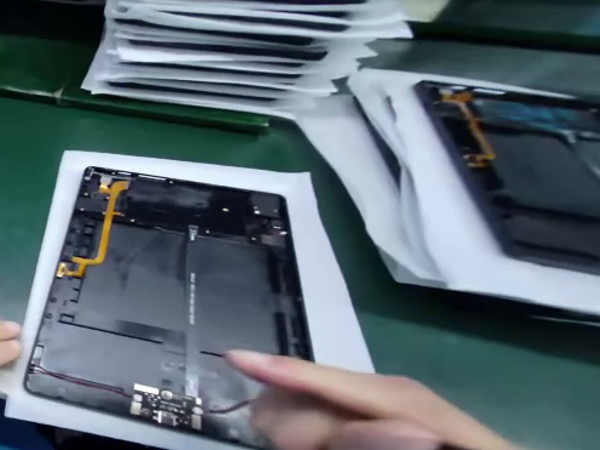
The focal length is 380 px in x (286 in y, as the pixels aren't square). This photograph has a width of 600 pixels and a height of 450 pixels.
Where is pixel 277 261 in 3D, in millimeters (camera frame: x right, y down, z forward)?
(-4, 33, 342)

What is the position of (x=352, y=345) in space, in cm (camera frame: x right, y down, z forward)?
(3.3, 9.5, 31.7)

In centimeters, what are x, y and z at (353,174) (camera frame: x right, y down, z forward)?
(4.0, -5.2, 42.3)

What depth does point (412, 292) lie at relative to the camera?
38.1cm

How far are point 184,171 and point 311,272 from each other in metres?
0.13

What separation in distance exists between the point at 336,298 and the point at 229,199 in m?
0.11

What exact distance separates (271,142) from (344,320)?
23.4 centimetres

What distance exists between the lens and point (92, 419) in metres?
0.20

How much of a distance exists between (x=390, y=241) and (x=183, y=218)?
12.7 cm

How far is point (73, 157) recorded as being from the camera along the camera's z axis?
321 millimetres

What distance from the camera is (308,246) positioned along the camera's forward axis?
360 millimetres

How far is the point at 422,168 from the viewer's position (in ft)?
1.34

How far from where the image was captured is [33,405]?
0.18 meters

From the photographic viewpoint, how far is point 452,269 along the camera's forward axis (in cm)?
33.8

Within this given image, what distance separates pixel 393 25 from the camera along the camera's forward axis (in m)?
0.42

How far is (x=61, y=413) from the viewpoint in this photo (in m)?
0.19
